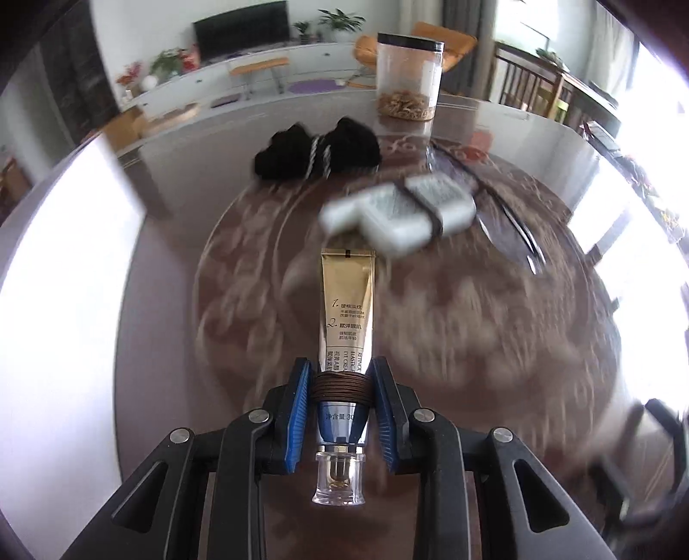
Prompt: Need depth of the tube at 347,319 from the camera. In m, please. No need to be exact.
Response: Around 0.11 m.

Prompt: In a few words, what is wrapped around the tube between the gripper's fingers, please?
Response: A brown band

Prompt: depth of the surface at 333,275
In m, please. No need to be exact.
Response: Around 0.11 m.

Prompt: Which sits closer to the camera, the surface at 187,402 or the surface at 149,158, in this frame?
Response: The surface at 187,402.

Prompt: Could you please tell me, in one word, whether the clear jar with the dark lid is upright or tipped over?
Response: Upright

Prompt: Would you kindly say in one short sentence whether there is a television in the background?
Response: Yes, there is a dark television in the background.

